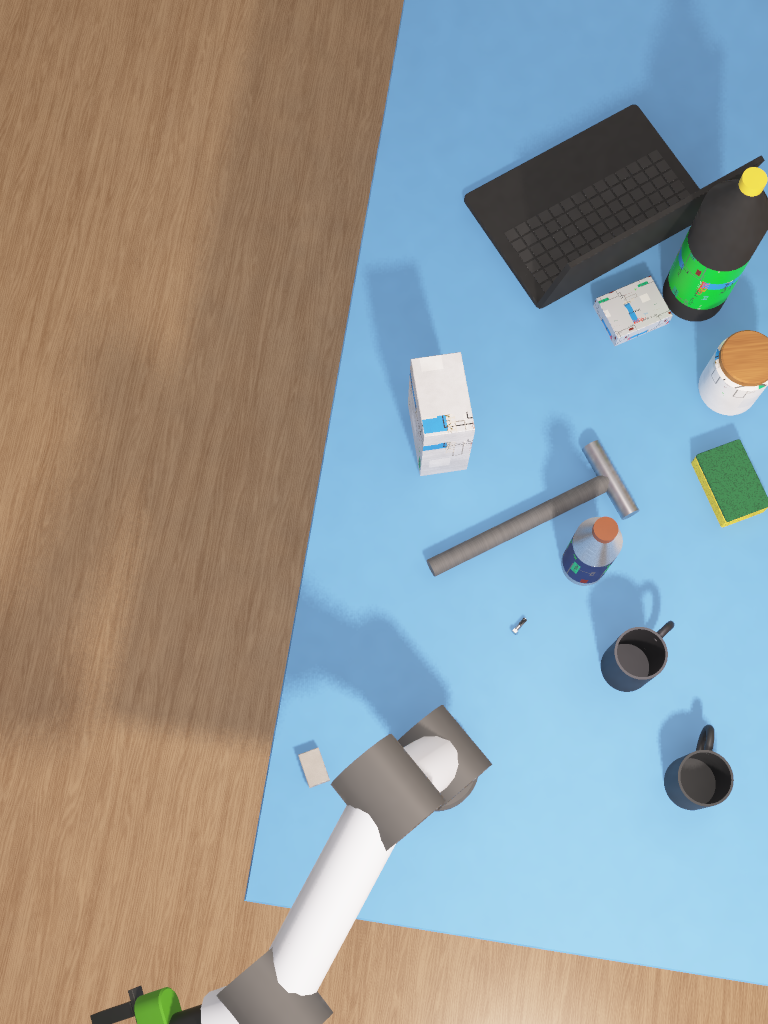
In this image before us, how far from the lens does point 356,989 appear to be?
2.173m

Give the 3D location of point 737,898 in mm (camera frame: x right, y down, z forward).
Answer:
(439, 479, 1620)

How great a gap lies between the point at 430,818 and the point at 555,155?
956 millimetres

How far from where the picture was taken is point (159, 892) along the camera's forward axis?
2214 mm

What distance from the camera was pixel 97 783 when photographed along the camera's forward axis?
89.12 inches

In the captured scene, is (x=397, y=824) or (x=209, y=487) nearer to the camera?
(x=397, y=824)

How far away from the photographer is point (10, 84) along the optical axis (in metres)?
2.647

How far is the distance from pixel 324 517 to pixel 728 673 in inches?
22.36

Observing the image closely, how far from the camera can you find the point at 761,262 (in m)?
1.861

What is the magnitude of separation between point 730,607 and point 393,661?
1.478 feet

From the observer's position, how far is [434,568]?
1.709 meters

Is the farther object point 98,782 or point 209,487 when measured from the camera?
point 209,487

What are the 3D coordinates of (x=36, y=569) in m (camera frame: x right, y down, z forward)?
(-0.630, 0.104, 2.368)

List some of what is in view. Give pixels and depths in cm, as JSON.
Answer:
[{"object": "sponge", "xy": [730, 483], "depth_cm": 173.4}]

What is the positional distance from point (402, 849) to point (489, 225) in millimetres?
871

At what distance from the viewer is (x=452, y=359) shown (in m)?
1.644

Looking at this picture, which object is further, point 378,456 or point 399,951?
point 399,951

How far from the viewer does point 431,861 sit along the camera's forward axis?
1630 mm
